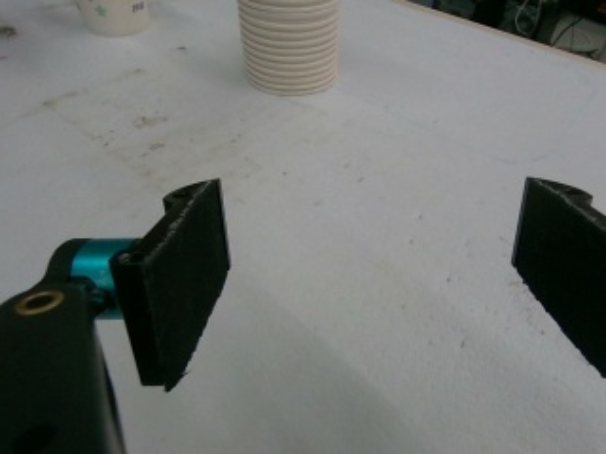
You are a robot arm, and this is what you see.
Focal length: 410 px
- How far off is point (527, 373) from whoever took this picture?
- Somewhere near 15.4 cm.
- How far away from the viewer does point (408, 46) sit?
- It's about 37.2 cm away.
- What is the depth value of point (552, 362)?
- Roughly 15.7 cm from the viewpoint.
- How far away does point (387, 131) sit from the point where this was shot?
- It's about 27.2 cm away.
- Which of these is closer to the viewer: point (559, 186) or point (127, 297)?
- Point (127, 297) sits closer.
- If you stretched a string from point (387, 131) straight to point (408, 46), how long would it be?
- I get 14.9 cm.
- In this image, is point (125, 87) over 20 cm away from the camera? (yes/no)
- Yes
